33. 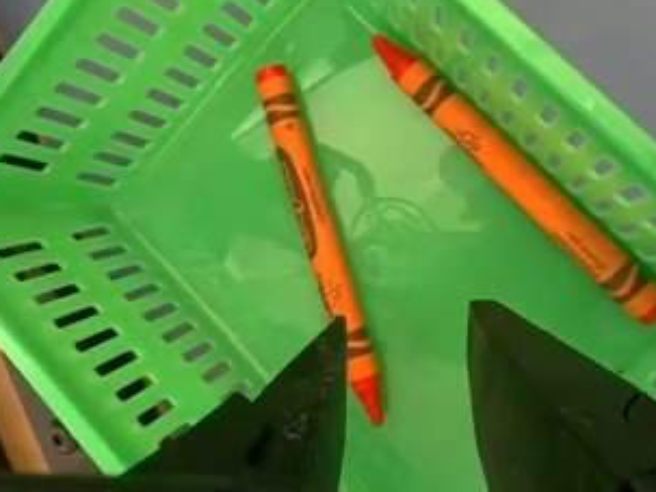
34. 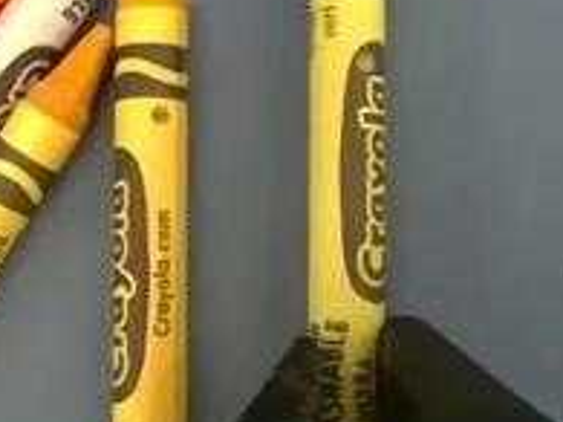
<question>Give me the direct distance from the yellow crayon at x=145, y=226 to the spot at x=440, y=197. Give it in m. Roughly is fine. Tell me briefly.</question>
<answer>It comes to 0.03 m.</answer>
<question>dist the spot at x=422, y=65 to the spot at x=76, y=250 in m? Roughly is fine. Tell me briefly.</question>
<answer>They're about 0.05 m apart.</answer>
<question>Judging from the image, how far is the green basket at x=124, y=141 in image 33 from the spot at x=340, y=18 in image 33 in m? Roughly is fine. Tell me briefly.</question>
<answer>Around 0.06 m, point to point.</answer>
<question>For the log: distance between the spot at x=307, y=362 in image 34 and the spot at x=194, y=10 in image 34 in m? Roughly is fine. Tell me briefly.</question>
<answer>Estimated: 0.05 m.</answer>
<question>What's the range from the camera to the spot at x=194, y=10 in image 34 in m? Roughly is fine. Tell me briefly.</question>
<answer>The spot at x=194, y=10 in image 34 sits about 0.11 m away.</answer>
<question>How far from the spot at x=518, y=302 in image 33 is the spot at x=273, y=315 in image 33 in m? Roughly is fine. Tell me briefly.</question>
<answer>Looks like 0.06 m.</answer>
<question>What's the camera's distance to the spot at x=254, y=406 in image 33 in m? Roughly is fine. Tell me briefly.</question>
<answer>Around 0.07 m.</answer>
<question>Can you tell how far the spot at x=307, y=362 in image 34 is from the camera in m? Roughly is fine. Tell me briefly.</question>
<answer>I'd say 0.09 m.</answer>
